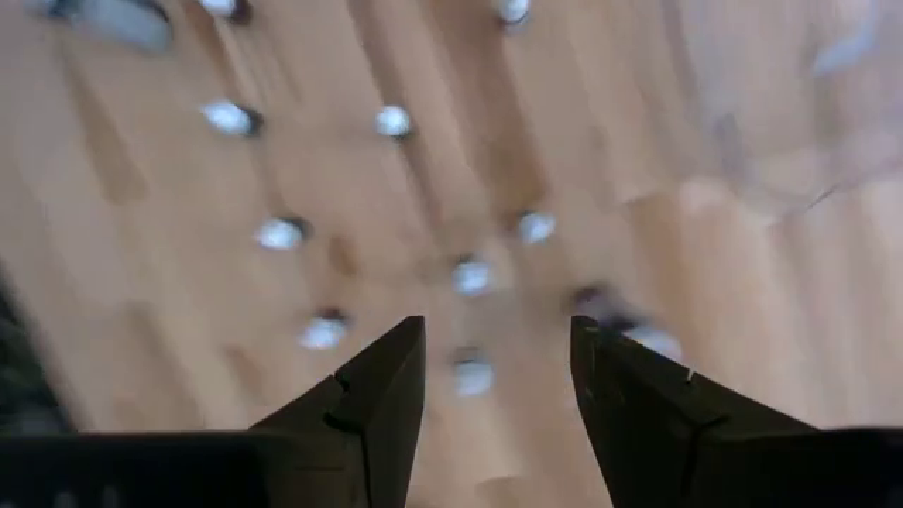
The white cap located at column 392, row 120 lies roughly 19.4 cm from the fingertips.
